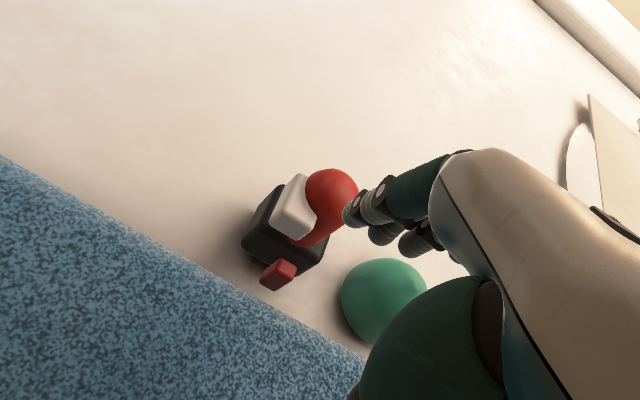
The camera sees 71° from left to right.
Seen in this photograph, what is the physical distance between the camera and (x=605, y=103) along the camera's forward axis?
999mm

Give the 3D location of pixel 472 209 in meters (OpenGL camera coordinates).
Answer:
(0.038, -0.002, -0.112)

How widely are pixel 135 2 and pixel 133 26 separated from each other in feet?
0.105

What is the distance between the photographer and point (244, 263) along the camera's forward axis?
382mm

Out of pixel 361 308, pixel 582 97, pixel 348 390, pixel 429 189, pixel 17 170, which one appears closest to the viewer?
pixel 429 189

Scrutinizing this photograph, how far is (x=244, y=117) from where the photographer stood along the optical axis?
1.477 ft

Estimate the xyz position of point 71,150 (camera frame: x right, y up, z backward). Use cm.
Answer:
(-19.2, 3.8, -34.8)

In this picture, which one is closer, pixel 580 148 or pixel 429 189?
pixel 429 189

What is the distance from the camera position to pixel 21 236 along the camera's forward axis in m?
0.252

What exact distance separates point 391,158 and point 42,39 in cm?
36.6

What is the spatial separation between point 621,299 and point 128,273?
0.261 metres

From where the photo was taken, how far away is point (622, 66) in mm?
1089

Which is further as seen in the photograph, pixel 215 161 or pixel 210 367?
pixel 215 161

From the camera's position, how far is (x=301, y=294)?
397mm

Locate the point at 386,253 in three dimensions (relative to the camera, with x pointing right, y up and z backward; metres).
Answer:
(0.069, -0.056, -0.470)

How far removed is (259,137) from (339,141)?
0.100 meters

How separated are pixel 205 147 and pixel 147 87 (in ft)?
0.244

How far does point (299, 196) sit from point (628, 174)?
2.528 ft

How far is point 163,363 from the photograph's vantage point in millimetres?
261

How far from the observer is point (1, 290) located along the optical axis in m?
0.236

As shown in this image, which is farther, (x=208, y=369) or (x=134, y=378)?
(x=208, y=369)

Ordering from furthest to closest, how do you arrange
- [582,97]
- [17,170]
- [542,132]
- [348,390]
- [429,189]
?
1. [582,97]
2. [542,132]
3. [348,390]
4. [17,170]
5. [429,189]

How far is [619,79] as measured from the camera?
111.7 centimetres
